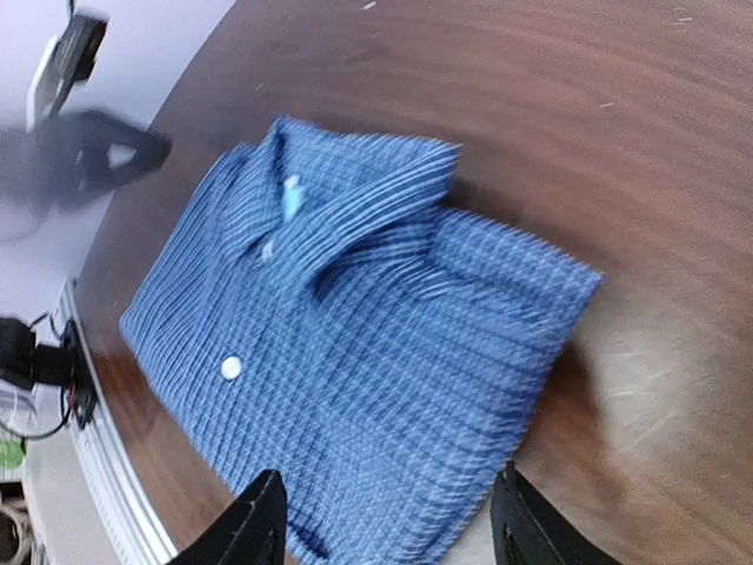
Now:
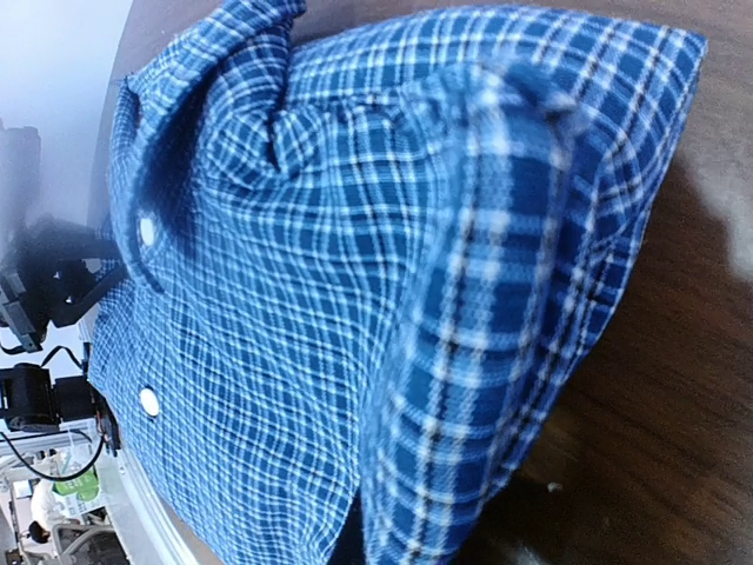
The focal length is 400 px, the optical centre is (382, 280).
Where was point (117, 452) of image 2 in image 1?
[85, 425]
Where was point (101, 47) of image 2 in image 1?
[172, 61]
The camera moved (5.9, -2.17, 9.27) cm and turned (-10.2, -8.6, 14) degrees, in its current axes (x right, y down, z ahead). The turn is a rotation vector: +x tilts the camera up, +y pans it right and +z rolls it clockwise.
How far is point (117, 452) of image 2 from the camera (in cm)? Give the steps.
Match in image 1: (85, 425)
Lens distortion: too large to triangulate
Depth by eye ≈ 40.4 cm
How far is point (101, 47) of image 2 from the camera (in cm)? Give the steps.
Match in image 1: (172, 61)
Lens distortion: too large to triangulate
Depth by eye ≈ 41.2 cm
